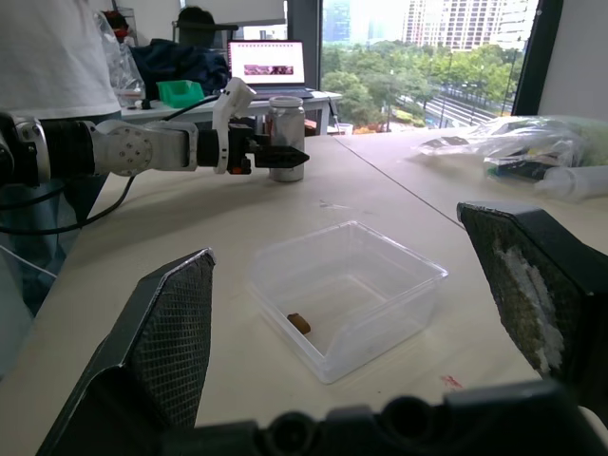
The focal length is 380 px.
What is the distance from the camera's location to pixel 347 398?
0.719 ft

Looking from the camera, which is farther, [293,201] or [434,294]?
[293,201]

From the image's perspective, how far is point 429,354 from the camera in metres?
0.250

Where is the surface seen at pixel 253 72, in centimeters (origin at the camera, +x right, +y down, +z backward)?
(-19.0, -62.9, -150.9)

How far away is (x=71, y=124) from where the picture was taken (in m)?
0.389

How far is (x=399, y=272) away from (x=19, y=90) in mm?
1099

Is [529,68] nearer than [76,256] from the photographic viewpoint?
No

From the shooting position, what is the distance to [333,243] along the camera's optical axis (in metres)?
0.330

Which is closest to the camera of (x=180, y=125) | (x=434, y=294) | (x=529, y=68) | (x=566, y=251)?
(x=566, y=251)

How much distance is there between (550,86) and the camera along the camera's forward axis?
81.5cm

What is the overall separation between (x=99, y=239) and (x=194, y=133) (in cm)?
16.6

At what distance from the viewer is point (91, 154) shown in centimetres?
39.5

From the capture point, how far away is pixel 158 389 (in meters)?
0.065

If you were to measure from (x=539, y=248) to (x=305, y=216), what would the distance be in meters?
0.372

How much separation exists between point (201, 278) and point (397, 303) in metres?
0.175

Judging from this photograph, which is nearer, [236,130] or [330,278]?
[330,278]

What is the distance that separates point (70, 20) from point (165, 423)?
4.136ft

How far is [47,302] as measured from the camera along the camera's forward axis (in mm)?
297

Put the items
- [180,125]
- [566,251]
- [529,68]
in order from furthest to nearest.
1. [529,68]
2. [180,125]
3. [566,251]

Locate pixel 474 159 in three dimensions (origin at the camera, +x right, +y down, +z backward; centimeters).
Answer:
(30.3, -11.8, -64.3)

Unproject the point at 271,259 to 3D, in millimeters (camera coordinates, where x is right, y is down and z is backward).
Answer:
(-22, 26, -292)

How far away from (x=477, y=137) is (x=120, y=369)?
633 mm

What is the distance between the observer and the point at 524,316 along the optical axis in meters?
0.072
